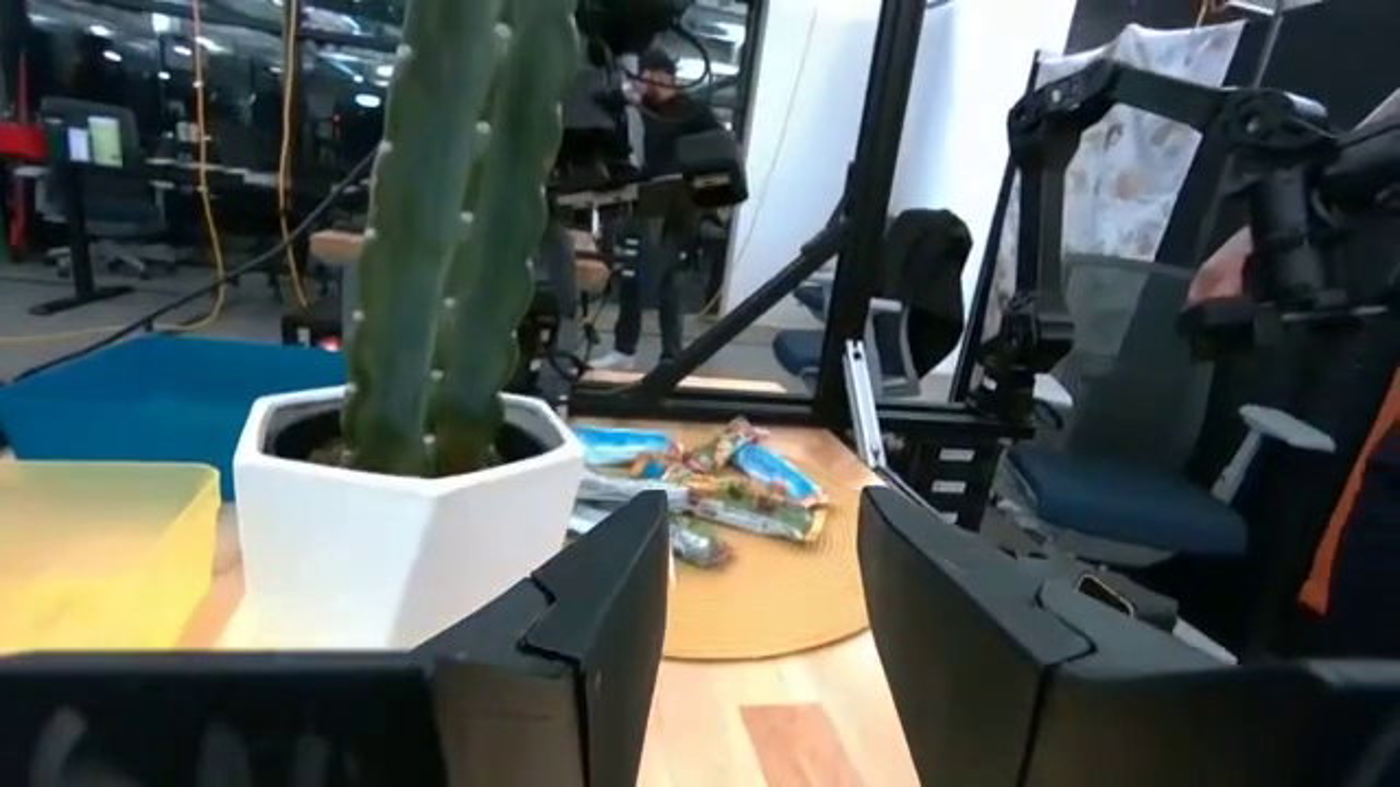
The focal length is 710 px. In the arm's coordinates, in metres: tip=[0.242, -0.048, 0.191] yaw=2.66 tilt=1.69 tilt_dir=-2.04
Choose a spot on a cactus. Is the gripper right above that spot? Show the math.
Cactus: pixel (488, 53)
Going straight down, the gripper lands: below the picture
Offset right in the picture ≈ -0.100 m
Offset up in the picture ≈ 0.167 m
Picture right, in the arm's axes = (cos(yaw), sin(yaw)) = (cos(2.66), sin(2.66)) = (-0.886, 0.463)
Picture up, in the arm's axes = (-sin(yaw), cos(yaw)) = (-0.463, -0.886)
Move = offset right × picture right + offset up × picture up = -0.100 × (-0.886, 0.463) + 0.167 × (-0.463, -0.886) = (0.011, -0.194) m
Target = tip + move = (0.242, -0.048) + (0.011, -0.194) = (0.253, -0.242) m
Length of the move = √(0.011² + (-0.194)²) = 0.194 m
Lined up (within 0.02 m)? 0.194 ≥ 0.02, so no
